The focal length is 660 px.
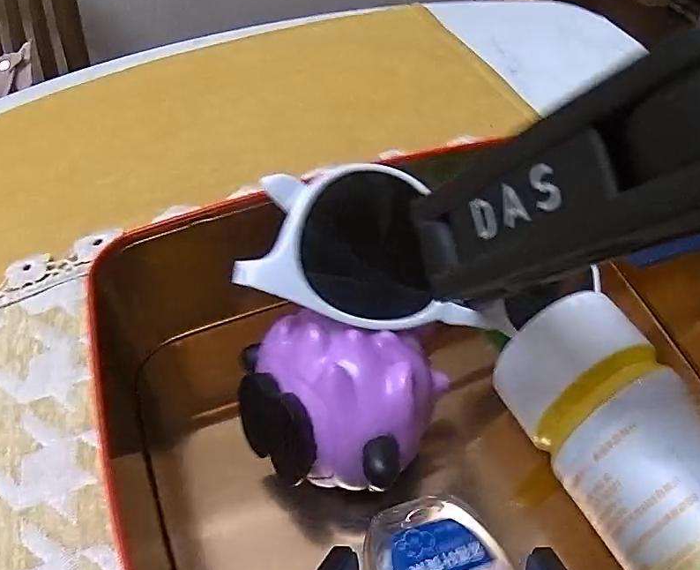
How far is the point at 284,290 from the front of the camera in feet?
0.54

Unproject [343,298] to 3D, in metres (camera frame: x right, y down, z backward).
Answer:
(-0.002, 0.003, -0.167)

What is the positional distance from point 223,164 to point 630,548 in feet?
0.81

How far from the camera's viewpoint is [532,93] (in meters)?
0.35

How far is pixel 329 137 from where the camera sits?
32.4 cm

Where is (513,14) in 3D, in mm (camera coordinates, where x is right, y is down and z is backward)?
(107, -194, -429)

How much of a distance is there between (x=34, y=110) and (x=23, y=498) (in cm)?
26.3

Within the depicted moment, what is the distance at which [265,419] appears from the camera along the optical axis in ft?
0.57

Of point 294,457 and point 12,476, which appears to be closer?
point 294,457

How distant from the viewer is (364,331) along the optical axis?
0.17 metres

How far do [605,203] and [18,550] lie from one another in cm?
20.6

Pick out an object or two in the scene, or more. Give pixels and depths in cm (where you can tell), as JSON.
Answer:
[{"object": "purple hedgehog toy", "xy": [343, 401], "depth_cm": 16.4}, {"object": "yellow label", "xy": [651, 462], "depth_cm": 14.5}, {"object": "red tin box", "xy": [118, 365]}]

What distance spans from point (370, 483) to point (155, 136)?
239 mm

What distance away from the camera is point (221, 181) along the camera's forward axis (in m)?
0.30

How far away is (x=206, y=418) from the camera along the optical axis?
219 mm

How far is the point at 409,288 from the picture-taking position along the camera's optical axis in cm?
17.6

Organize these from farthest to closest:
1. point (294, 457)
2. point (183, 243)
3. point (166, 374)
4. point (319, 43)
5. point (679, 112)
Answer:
point (319, 43), point (166, 374), point (183, 243), point (294, 457), point (679, 112)

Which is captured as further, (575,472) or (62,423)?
(62,423)
